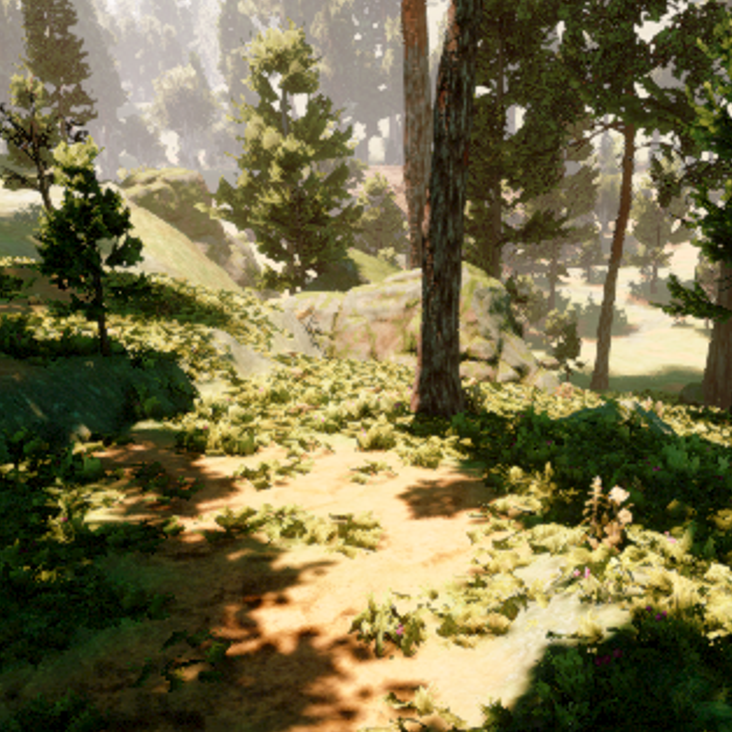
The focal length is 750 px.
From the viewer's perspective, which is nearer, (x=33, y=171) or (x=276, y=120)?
(x=276, y=120)

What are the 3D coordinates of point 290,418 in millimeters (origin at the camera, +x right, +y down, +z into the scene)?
(-1314, 984, 13534)

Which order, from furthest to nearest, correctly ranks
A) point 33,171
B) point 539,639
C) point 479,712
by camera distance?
point 33,171 > point 539,639 > point 479,712

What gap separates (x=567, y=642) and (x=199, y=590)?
3.71 meters

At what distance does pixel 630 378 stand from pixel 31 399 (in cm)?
3864

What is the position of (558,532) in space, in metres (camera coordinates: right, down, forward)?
(2.13, 1.84, 7.96)

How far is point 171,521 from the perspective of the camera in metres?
8.91

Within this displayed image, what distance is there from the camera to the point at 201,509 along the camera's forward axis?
9.39 metres

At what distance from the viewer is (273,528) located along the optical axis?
8.64 metres

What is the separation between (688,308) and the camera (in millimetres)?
19598

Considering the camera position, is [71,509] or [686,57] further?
[686,57]

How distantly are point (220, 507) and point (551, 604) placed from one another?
4.69 metres

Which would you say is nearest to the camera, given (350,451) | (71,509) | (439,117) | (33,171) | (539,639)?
(539,639)

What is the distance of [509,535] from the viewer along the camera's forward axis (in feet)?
26.8

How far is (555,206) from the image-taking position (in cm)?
7121

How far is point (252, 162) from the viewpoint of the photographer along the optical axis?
42.6m

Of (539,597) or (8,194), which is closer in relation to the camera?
(539,597)

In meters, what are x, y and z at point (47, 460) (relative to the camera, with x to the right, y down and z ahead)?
(-4.56, 1.41, 11.12)

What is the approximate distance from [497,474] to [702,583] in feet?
14.5

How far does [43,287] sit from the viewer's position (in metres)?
21.2

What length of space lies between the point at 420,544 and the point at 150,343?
9.13m

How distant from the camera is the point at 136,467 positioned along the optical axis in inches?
430

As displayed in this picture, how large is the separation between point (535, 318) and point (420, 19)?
3386cm
